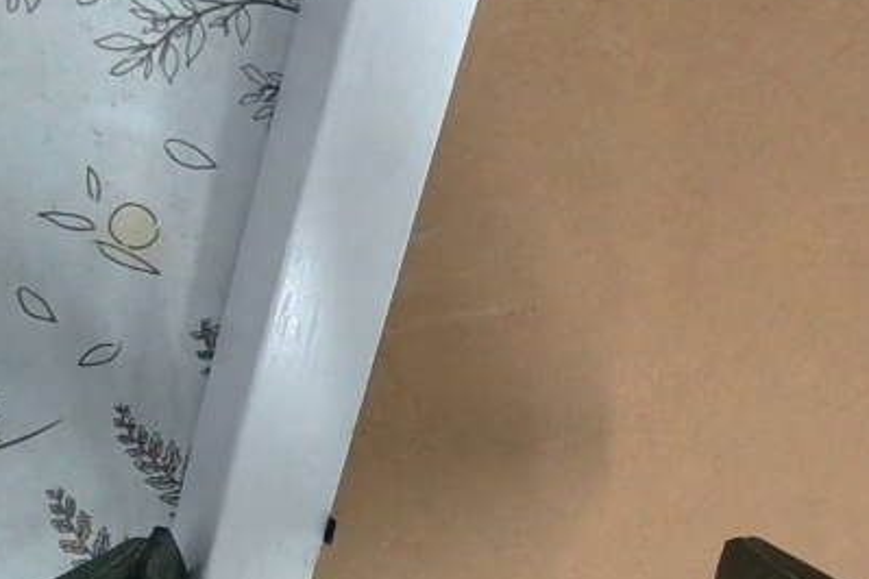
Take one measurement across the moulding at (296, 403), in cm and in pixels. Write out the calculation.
Physical size ≈ 2.5 cm
Endpoints: (211, 379), (356, 420)
Apparent size = √((356 − 211)² + (420 − 379)²) = 151 px
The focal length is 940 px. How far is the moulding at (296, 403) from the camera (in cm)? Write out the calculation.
Distance = focal length × physical size ÷ apparent size = 940 × 2.5 ÷ 151 = 15.6 cm
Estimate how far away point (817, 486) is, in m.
0.205
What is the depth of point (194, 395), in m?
0.160
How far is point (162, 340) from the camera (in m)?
0.154
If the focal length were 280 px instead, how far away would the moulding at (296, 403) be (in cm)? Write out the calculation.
Distance = focal length × physical size ÷ apparent size = 280 × 2.5 ÷ 151 = 4.6 cm
